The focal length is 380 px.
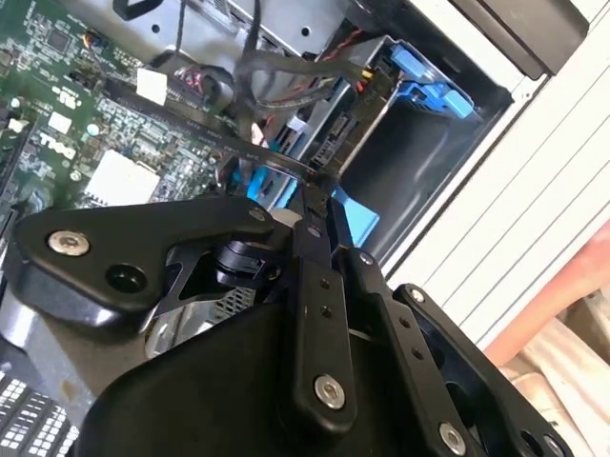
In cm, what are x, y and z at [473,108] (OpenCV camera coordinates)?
(8.5, -6.1, 19.0)

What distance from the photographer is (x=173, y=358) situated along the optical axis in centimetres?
6.5

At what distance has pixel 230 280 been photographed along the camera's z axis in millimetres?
106

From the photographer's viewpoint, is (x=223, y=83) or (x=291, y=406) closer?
(x=291, y=406)

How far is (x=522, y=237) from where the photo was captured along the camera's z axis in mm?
413

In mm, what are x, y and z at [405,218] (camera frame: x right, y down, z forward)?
(57, -5, 212)

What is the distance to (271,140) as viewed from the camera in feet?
0.83

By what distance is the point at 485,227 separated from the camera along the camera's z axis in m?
0.40

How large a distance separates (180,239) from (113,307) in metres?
0.03

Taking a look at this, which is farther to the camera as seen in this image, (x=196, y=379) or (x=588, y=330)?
(x=588, y=330)

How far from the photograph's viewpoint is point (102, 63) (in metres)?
0.28

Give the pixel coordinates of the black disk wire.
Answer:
[272,160]

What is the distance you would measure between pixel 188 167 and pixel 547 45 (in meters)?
0.25

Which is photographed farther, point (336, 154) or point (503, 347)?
point (503, 347)

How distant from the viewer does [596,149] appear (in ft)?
1.25

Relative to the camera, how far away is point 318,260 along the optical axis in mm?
106

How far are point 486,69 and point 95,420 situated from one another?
0.19m

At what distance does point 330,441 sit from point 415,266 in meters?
0.37
